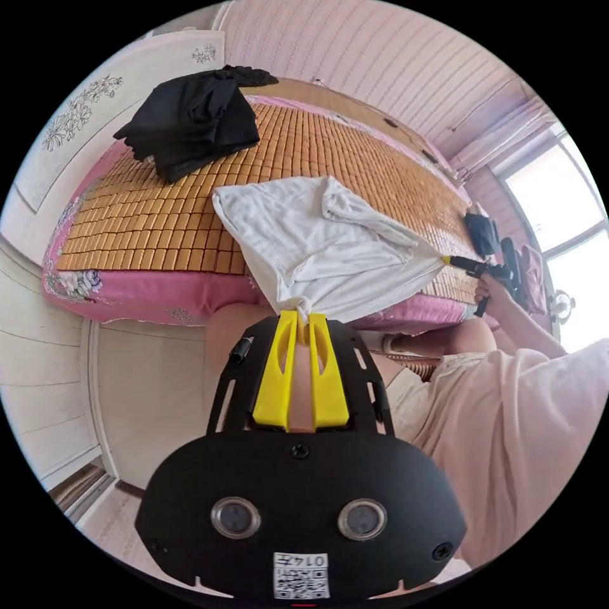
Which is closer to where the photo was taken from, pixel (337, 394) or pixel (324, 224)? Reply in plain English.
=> Pixel (337, 394) and pixel (324, 224) differ in depth, and the closer of them is pixel (337, 394).
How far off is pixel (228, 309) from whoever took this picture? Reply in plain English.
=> From the lens, pixel (228, 309) is about 29.2 cm away.
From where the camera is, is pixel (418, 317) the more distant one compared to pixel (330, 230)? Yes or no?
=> yes
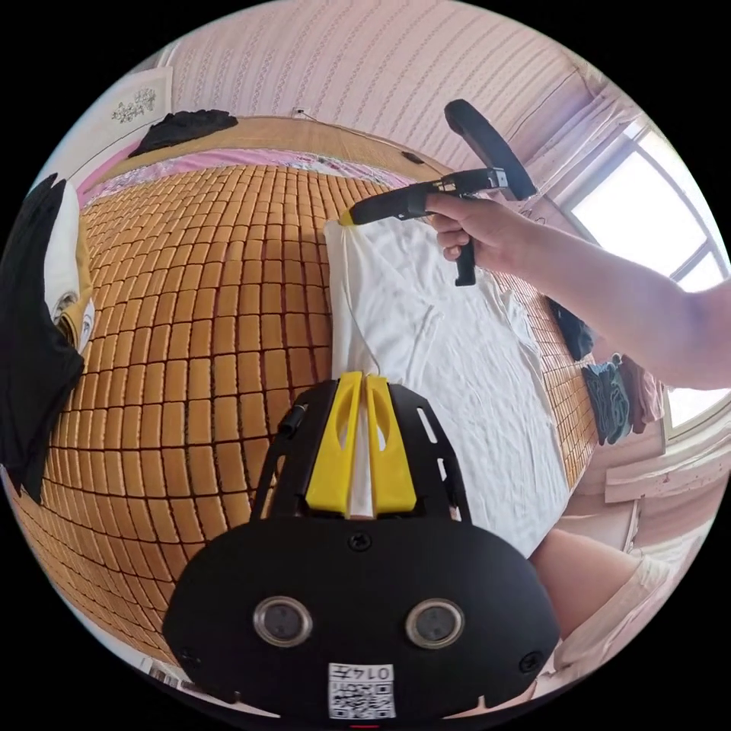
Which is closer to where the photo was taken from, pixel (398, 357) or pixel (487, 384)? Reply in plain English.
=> Pixel (398, 357) and pixel (487, 384) differ in depth, and the closer of them is pixel (398, 357).
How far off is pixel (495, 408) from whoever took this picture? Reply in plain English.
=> From the lens, pixel (495, 408) is about 27.4 cm away.
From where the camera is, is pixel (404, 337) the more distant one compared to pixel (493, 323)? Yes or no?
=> no
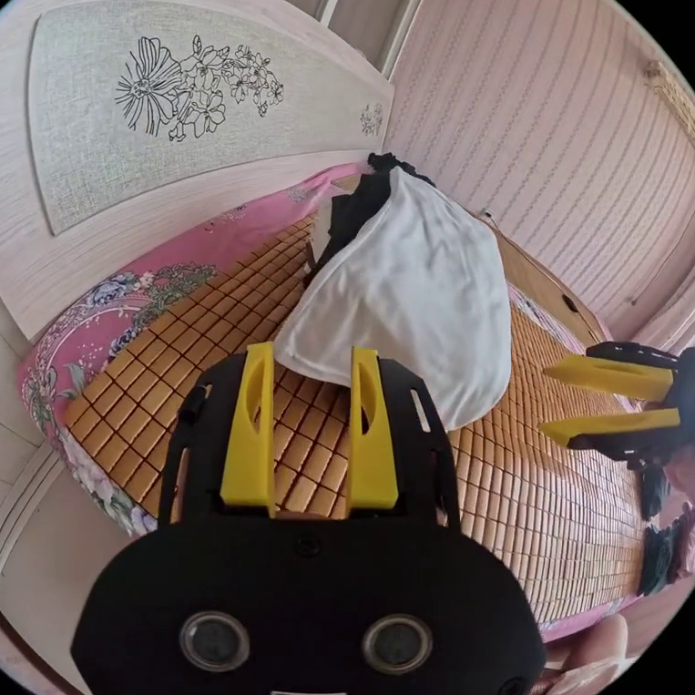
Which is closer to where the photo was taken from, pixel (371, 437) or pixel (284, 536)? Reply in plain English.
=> Pixel (371, 437) and pixel (284, 536) differ in depth, and the closer of them is pixel (284, 536).
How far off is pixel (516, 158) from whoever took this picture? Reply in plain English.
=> From the lens, pixel (516, 158) is about 114.7 cm away.
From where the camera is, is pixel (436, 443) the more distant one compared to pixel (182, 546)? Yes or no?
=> yes
